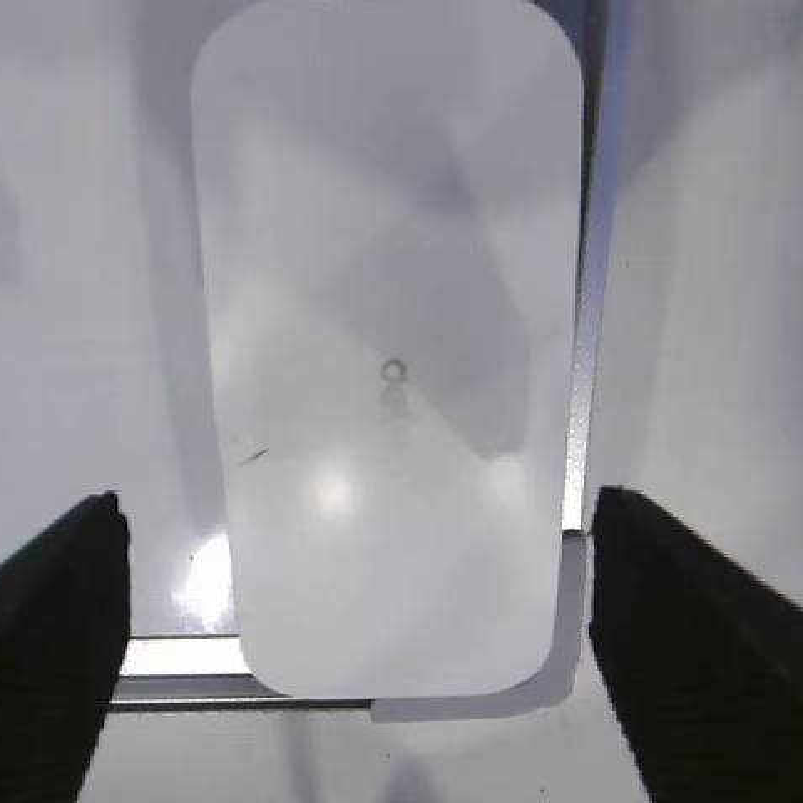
Fingertips: closer than 20 mm to the eraser? Yes or no?
Answer: No
